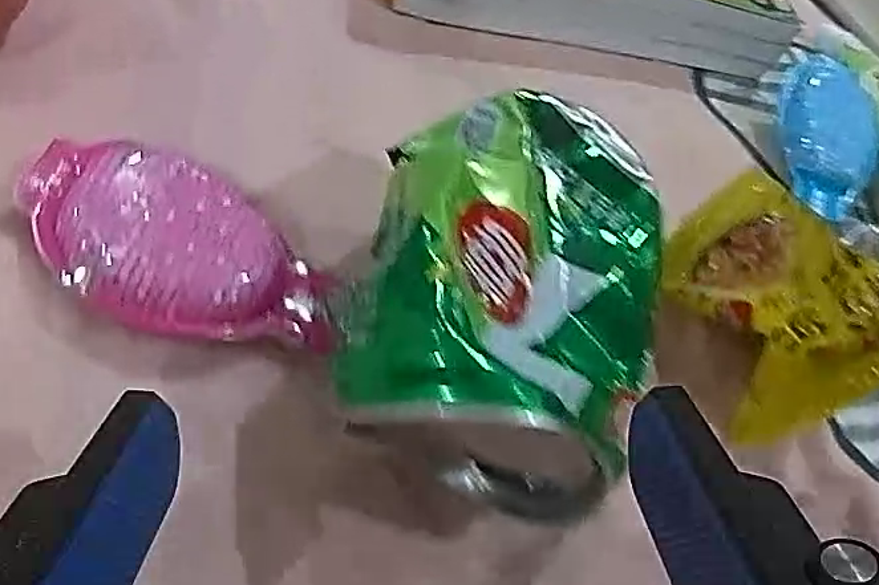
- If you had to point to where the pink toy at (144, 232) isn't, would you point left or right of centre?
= right
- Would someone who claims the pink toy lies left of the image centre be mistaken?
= no
